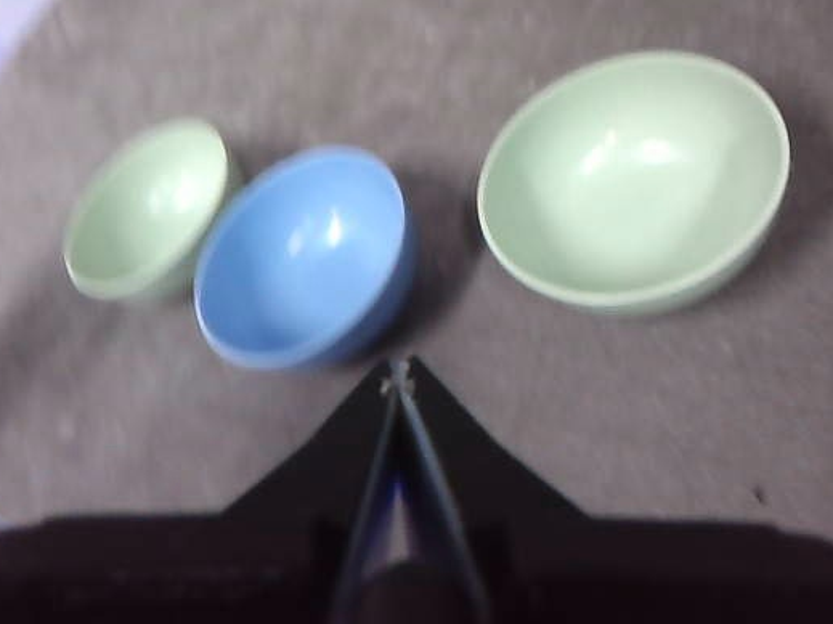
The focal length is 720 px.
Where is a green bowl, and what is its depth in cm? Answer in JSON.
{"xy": [634, 182], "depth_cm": 37.9}
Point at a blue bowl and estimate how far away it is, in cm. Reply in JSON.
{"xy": [307, 263], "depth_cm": 45.5}
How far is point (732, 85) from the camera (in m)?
0.327
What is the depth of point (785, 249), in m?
0.330
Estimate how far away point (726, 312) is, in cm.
32.7
